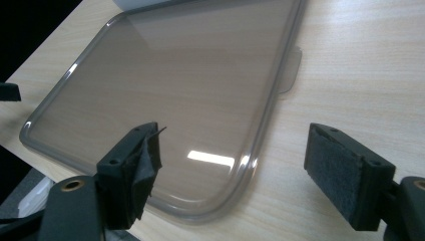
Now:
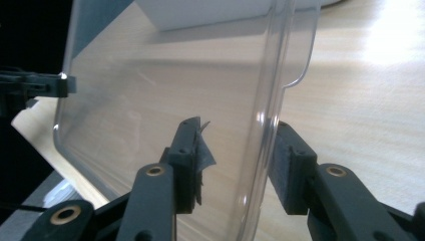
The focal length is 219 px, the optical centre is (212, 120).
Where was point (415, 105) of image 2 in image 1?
[358, 60]
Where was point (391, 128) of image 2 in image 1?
[339, 81]
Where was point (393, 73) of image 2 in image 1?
[340, 35]
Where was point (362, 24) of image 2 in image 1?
out of view
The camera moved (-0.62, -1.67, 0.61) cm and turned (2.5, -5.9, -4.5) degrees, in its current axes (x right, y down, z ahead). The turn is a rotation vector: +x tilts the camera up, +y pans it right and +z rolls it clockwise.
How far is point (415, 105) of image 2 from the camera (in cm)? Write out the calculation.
In image 1: (358, 60)
Lens distortion: small
With the camera's turn undone = (358, 60) rotated by (-2.5, 5.9, 4.5) degrees = (396, 79)
Disparity in y = 79 − 105 = -26 px
Pixels from centre = 79 − 120 = -41 px
Depth = (focal length × move down − pixels from centre × move ahead) ÷ disparity = (219 × (-1.67) − (-41) × 0.61) ÷ (-26) = (-365.73 − (-25.01)) ÷ (-26) = -340.72 ÷ (-26) = 13.1 cm
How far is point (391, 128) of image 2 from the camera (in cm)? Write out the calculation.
In image 1: (339, 81)
Lens distortion: small
With the camera's turn undone = (339, 81) rotated by (-2.5, 5.9, 4.5) degrees = (373, 100)
Disparity in y = 100 − 128 = -28 px
Pixels from centre = 100 − 120 = -20 px
Depth = (focal length × move down − pixels from centre × move ahead) ÷ disparity = (219 × (-1.67) − (-20) × 0.61) ÷ (-28) = (-365.73 − (-12.2)) ÷ (-28) = -353.53 ÷ (-28) = 12.6 cm
